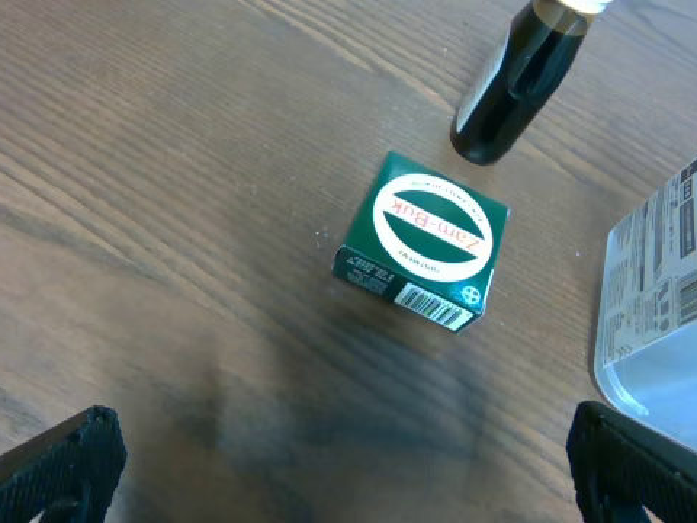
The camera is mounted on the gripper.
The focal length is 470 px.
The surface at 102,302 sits 18 cm from the camera.
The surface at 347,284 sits 21 cm from the camera.
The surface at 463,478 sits 19 cm from the camera.
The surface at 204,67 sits 25 cm from the camera.
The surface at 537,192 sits 27 cm from the camera.
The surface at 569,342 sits 23 cm from the camera.
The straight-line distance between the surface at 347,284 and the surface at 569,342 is 11 cm.
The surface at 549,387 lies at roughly 21 cm from the camera.
